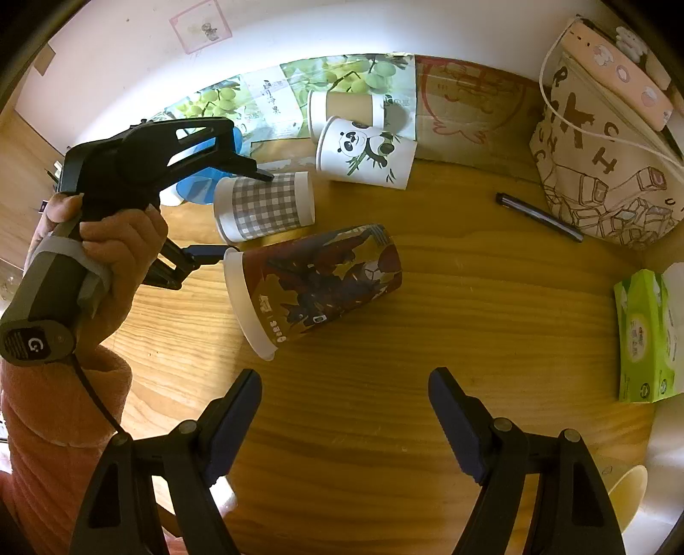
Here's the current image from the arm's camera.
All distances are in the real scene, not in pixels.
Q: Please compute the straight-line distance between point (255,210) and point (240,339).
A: My estimate is 4.7 inches.
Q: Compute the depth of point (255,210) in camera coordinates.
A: 8.1 inches from the camera.
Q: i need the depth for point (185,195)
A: Its depth is about 10.6 inches.
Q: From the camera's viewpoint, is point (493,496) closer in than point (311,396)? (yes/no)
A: yes
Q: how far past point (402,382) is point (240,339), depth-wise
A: About 1.3 inches further away.
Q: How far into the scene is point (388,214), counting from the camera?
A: That's 9.6 inches.
